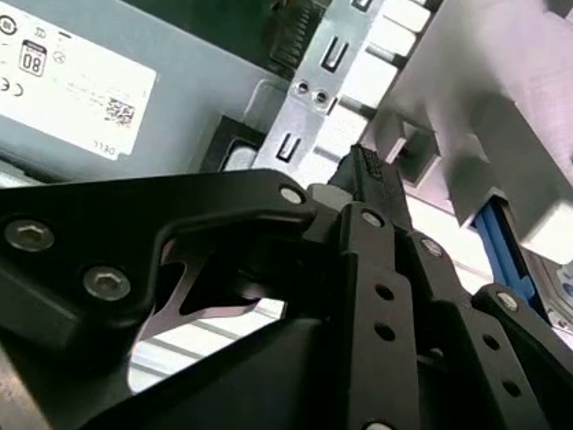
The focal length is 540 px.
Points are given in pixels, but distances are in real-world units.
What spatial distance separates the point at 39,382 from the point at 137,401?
0.02 metres

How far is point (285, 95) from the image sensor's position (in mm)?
197

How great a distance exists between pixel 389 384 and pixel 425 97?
304 mm

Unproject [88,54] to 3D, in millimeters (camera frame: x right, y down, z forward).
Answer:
(-70, -57, 198)

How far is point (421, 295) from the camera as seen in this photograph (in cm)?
10.7

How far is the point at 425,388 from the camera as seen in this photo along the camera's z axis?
86 mm

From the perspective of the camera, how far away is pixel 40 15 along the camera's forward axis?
0.631 ft

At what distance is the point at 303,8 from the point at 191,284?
0.22m

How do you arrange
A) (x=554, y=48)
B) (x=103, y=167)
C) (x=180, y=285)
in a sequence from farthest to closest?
(x=554, y=48)
(x=103, y=167)
(x=180, y=285)

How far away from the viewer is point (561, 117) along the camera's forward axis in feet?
1.13

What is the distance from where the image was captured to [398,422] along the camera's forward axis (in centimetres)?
6.7

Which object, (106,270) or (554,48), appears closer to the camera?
(106,270)

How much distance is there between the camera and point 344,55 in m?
0.17

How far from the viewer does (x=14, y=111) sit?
212 mm

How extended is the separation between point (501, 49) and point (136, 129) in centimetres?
23.4

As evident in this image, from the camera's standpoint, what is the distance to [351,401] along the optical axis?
67 mm

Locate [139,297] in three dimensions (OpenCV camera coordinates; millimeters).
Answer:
(-20, 11, 76)

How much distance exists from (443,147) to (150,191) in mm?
301

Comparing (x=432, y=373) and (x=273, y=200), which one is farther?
(x=273, y=200)

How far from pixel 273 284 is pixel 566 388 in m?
0.06

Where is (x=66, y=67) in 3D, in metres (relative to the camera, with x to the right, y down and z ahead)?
(-0.079, -0.053, 0.202)

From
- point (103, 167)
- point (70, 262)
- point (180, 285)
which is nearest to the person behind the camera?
point (70, 262)
